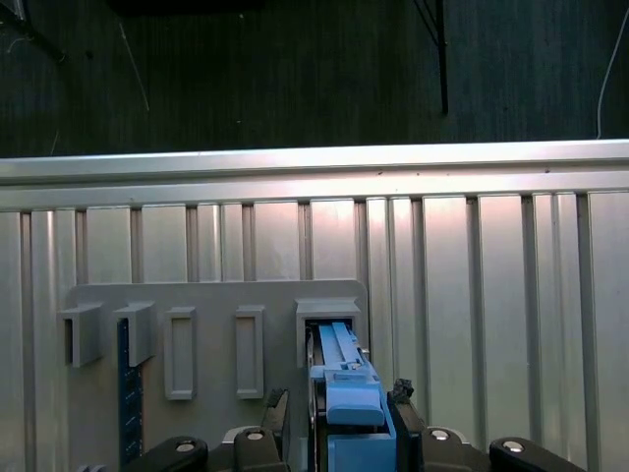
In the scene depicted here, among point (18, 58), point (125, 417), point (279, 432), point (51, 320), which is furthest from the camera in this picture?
point (18, 58)

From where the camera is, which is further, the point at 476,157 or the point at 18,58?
the point at 18,58

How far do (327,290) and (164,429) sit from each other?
0.477 feet

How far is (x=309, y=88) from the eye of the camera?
1.107 metres

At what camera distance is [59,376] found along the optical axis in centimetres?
26.9

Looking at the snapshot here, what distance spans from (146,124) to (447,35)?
0.903 meters

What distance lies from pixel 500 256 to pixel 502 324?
48mm

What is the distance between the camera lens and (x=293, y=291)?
265 millimetres

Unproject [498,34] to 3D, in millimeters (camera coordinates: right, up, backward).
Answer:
(536, 599, -1120)

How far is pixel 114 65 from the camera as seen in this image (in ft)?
3.633

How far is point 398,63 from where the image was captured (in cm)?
111.0

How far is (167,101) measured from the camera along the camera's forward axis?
110.5 centimetres

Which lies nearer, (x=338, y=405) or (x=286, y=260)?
(x=338, y=405)

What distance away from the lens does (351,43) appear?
3.646 ft

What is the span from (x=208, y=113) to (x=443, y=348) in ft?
3.340

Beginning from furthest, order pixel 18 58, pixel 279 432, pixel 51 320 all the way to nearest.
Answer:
pixel 18 58
pixel 51 320
pixel 279 432

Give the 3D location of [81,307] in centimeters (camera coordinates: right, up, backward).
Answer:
(-15.4, -4.4, -25.4)

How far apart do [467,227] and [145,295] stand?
230mm

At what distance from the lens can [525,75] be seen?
1.118 meters

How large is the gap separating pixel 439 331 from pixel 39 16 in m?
1.404

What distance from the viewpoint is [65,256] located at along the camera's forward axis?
0.892ft

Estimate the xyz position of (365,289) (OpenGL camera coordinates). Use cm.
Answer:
(3.5, -3.4, -26.8)

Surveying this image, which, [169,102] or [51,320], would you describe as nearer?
[51,320]
